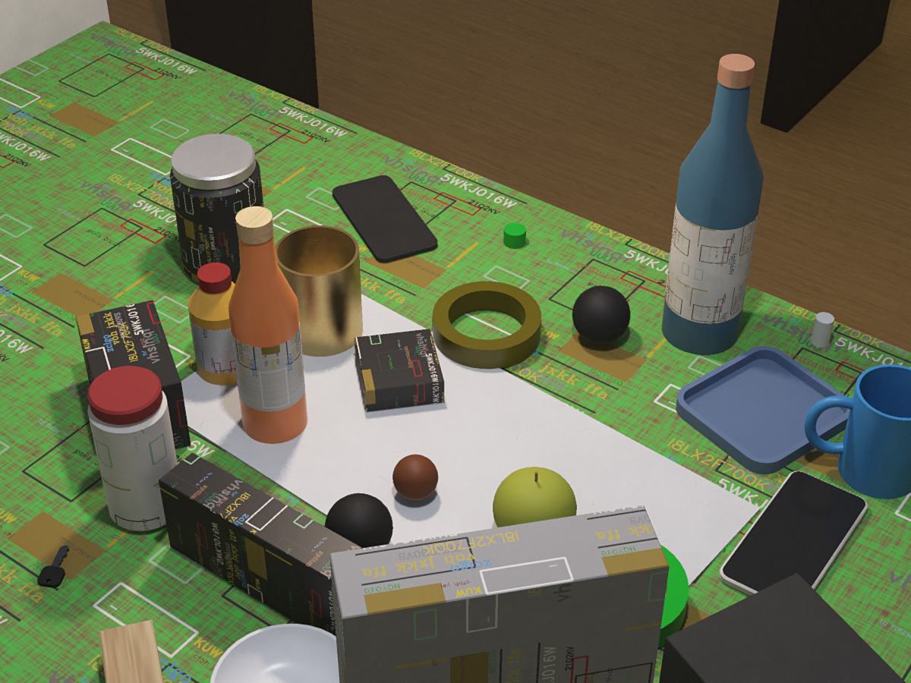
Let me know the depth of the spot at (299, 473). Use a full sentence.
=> From the lens, the spot at (299, 473) is about 134 centimetres away.
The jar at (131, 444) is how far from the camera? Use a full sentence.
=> The camera is separated from the jar at (131, 444) by 122 centimetres.
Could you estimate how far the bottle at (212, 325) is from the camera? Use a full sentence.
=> The range from the camera to the bottle at (212, 325) is 138 centimetres.
